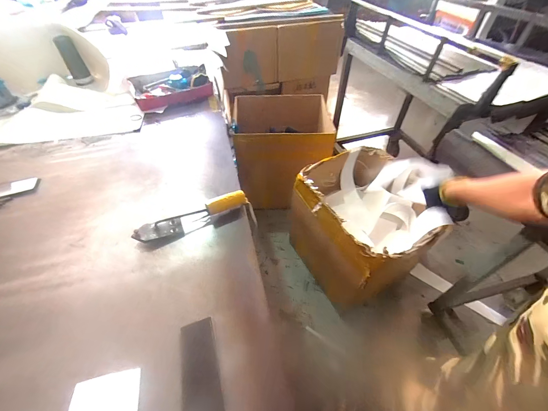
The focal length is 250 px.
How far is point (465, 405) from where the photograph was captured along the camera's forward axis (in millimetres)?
285

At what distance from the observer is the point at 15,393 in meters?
0.400

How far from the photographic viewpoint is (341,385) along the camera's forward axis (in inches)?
42.65

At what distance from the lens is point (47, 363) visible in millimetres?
427

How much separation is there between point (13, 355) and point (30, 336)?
0.032 m

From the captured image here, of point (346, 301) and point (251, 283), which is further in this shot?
point (346, 301)

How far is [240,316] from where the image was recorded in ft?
1.675

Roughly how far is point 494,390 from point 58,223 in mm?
861

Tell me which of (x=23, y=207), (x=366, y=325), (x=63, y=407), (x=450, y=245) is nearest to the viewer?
(x=63, y=407)

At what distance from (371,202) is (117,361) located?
3.686 feet

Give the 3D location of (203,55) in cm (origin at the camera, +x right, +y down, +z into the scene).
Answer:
(-41.2, -87.8, 146.6)

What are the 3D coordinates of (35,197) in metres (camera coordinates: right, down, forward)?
(-0.651, -0.022, 0.684)

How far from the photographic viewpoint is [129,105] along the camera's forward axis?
1006 millimetres

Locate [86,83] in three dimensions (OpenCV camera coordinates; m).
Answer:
(-0.905, -0.588, 1.212)

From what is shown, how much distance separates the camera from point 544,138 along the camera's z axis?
85.5cm

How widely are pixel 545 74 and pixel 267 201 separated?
1365 mm

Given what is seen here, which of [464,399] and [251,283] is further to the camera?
[251,283]

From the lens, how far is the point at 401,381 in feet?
3.722

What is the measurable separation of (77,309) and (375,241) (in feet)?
3.520

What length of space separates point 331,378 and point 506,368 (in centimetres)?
103.1

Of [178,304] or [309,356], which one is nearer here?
[178,304]

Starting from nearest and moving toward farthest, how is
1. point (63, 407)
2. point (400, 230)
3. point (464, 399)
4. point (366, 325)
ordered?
point (464, 399) → point (63, 407) → point (400, 230) → point (366, 325)

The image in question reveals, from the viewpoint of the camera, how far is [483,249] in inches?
55.24
